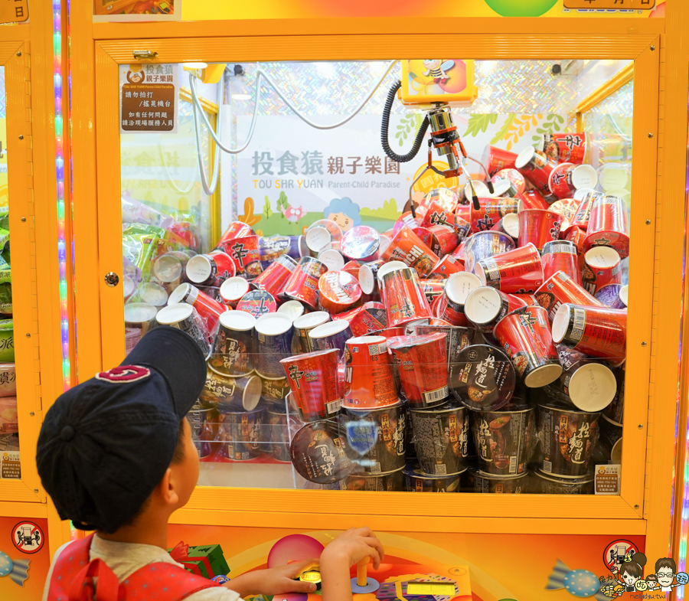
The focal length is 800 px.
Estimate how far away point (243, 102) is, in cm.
156.1
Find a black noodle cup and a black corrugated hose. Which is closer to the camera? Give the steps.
Black noodle cup: at (504, 439), depth: about 120.4 cm
Black corrugated hose: at (387, 124), depth: about 149.6 cm
Depths: 120.4 < 149.6
Answer: black noodle cup
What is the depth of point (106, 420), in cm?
79.2
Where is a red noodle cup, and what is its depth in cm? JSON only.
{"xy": [530, 345], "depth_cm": 119.2}
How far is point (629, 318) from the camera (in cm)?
115.7
